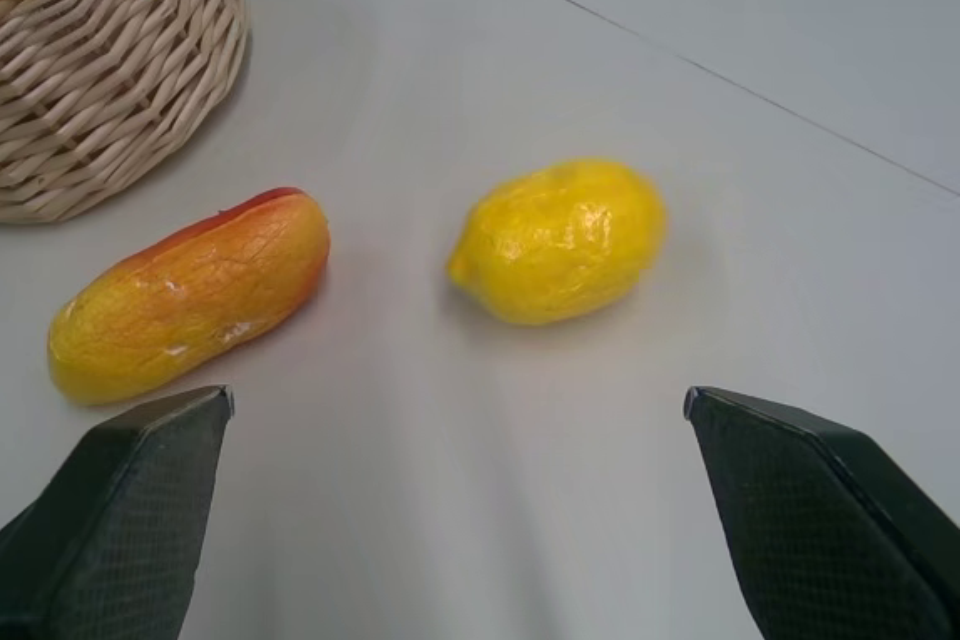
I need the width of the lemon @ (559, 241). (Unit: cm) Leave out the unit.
5.1

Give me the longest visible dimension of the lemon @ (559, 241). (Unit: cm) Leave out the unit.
7.6

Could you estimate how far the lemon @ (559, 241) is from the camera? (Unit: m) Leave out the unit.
0.212

